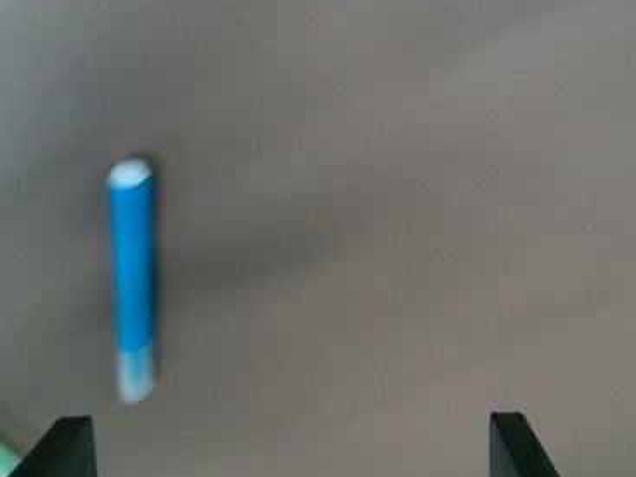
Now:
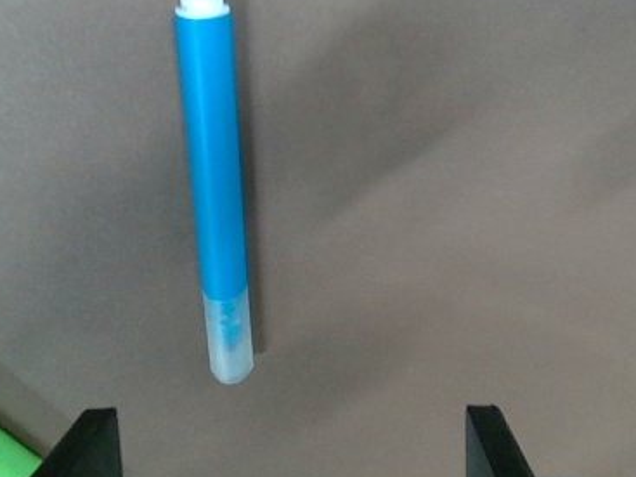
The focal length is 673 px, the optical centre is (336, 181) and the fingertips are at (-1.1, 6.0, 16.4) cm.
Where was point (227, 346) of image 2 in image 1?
[133, 378]
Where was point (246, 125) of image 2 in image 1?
[157, 246]
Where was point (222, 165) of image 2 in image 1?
[136, 273]
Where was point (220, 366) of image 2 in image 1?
[127, 392]
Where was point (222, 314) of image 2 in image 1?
[131, 359]
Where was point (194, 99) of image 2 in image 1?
[118, 239]
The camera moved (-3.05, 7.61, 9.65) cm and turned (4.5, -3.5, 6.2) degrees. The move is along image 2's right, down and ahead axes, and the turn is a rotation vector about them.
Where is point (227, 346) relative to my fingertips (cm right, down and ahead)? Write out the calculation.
Same point in image 1: (133, 378)
Lens distortion: small
Corrected for the turn = (133, 378) rotated by (-4.5, 3.5, -6.2) degrees = (198, 452)
Shift in y = 452 - 346 = 106 px
Pixels from centre = 452 - 181 = 271 px
Depth = (focal length × move down - pixels from centre × move ahead) / shift = (673 × 7.61 - 271 × 9.65) / 106 = (5121.53 - 2615.15) / 106 = 2506.38 / 106 = 23.6 cm
Right of the camera = (x - centre x) × depth / focal length = (227 - 336) × 23.6 / 673 = -3.8 cm
Down from the camera = (y - centre y) × depth / focal length = (346 - 181) × 23.6 / 673 = 5.8 cm
From the fingertips = (right, down, depth) - fingertips = (-3.8, 5.8, 23.6) - (-1.1, 6.0, 16.4) = (-2.7, -0.2, 7.2) cm
Between the fingers? no
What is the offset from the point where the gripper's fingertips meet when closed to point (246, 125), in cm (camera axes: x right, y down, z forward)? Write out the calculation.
Same point in image 1: (157, 246)
Lens distortion: small
Corrected for the turn = (157, 246) rotated by (-4.5, 3.5, -6.2) degrees = (209, 315)
Shift in y = 315 - 125 = 190 px
Pixels from centre = 315 - 181 = 134 px
Depth = (focal length × move down - pixels from centre × move ahead) / shift = (673 × 7.61 - 134 × 9.65) / 190 = (5121.53 - 1293.1) / 190 = 3828.43 / 190 = 20.1 cm
Right of the camera = (x - centre x) × depth / focal length = (246 - 336) × 20.1 / 673 = -2.7 cm
Down from the camera = (y - centre y) × depth / focal length = (125 - 181) × 20.1 / 673 = -1.7 cm
From the fingertips = (right, down, depth) - fingertips = (-2.7, -1.7, 20.1) - (-1.1, 6.0, 16.4) = (-1.6, -7.7, 3.7) cm
Between the fingers? no
